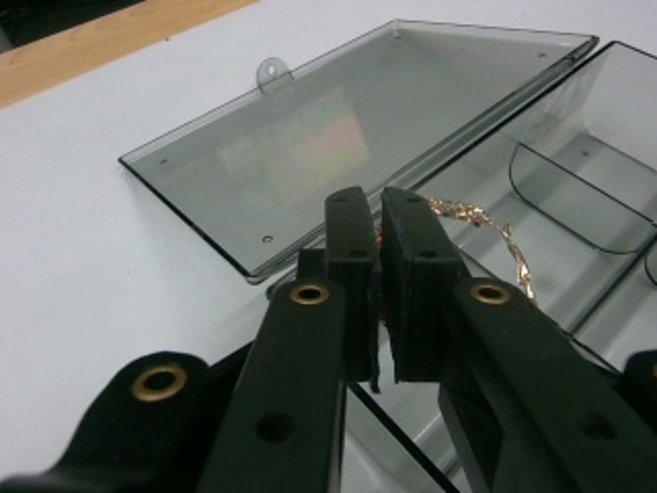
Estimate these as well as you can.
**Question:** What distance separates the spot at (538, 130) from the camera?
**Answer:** 0.185 m

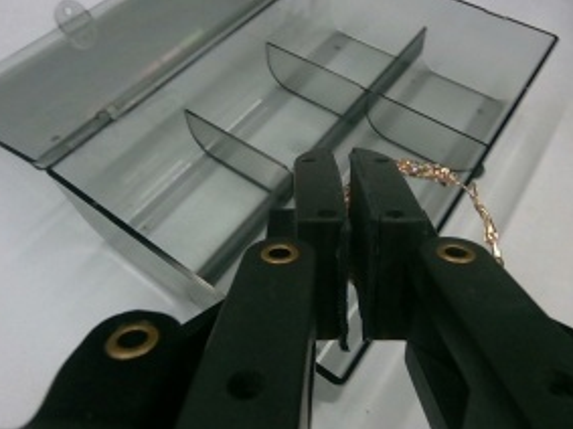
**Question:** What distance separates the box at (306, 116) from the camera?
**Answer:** 0.228 m

